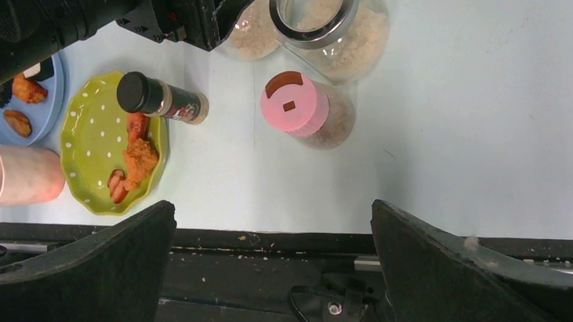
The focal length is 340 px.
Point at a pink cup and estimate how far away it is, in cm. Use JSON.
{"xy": [16, 178], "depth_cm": 45.1}
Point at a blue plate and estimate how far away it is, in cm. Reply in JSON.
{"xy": [43, 113], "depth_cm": 53.6}
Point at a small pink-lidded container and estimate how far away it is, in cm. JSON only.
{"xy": [306, 110], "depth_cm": 25.3}
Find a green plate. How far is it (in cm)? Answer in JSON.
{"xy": [94, 136], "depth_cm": 48.3}
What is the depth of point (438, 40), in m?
0.31
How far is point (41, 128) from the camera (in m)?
0.54
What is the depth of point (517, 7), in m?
0.29
